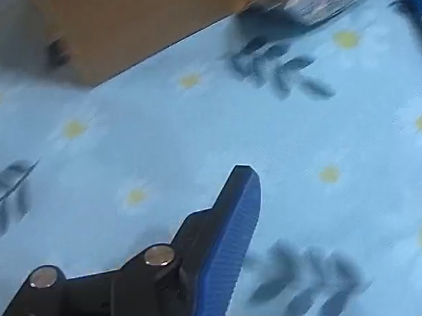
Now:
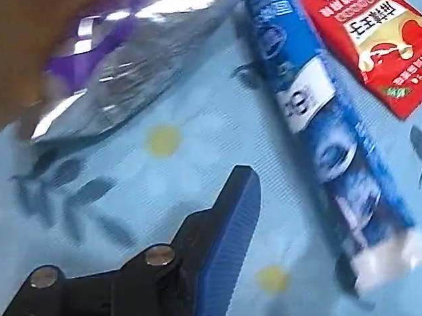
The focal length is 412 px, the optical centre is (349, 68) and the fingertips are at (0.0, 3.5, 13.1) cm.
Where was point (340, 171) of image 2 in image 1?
out of view
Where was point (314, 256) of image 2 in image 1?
out of view
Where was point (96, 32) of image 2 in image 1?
out of view
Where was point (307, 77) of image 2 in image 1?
out of view
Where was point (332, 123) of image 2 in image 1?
out of view
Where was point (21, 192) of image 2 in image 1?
[234, 63]
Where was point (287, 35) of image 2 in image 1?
out of view
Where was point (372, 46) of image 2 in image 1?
out of view
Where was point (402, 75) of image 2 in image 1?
out of view
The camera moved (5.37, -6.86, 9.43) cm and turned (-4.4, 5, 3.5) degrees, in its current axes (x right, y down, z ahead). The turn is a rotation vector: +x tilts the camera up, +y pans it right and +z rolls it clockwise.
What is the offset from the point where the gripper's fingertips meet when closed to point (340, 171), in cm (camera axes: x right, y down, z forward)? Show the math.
Same point in image 1: out of view, so can't triangulate
Depth by eye ≈ 14.5 cm
Right of the camera = (x − centre x) × depth / focal length = (340 − 349) × 14.5 / 412 = -0.3 cm
Down from the camera = (y − centre y) × depth / focal length = (171 − 68) × 14.5 / 412 = 3.6 cm
From the fingertips = (right, down, depth) − fingertips = (-0.3, 3.6, 14.5) − (0.0, 3.5, 13.1) = (-0.3, 0.1, 1.4) cm
Is that point where the fingertips would close? maybe
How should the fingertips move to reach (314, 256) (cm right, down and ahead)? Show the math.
Same point in image 1: out of view, so can't triangulate
Depth by eye ≈ 14.9 cm
Right of the camera ≈ -1.4 cm
Down from the camera ≈ 7.3 cm
From the fingertips = (right, down, depth) − fingertips = (-1.4, 7.3, 14.9) − (0.0, 3.5, 13.1) = (-1.4, 3.8, 1.8) cm
Is that point where the fingertips would close? no
